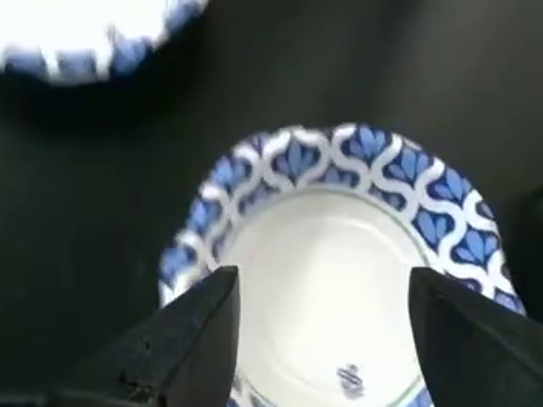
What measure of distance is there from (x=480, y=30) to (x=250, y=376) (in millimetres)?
302

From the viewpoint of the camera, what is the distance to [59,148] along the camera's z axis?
299mm

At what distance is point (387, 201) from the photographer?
297mm

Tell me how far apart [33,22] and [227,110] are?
0.436ft

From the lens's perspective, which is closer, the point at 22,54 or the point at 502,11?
the point at 22,54

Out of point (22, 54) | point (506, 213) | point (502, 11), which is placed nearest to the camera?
point (22, 54)

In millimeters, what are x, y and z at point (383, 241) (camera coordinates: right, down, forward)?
(68, 23, 300)

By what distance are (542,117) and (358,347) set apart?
0.22m

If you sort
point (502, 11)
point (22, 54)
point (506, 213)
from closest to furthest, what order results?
point (22, 54) < point (506, 213) < point (502, 11)

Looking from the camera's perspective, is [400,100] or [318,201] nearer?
[318,201]

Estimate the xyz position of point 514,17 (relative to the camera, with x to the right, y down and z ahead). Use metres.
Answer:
(0.190, -0.145, 0.383)

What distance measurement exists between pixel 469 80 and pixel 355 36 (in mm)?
89

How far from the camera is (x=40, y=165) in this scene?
0.29 m

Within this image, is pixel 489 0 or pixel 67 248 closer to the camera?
pixel 67 248

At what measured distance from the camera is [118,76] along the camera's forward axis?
1.050 feet

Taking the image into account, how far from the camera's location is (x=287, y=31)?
1.148 ft

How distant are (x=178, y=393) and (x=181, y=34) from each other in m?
0.31

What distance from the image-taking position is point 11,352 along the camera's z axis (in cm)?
25.8

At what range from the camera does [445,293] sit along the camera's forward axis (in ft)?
0.29

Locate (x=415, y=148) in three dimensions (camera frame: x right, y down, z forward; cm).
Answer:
(8.2, -3.1, 28.3)

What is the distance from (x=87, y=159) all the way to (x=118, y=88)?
0.169 ft

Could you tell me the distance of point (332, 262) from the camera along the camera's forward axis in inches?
11.56

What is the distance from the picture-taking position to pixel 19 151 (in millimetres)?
295
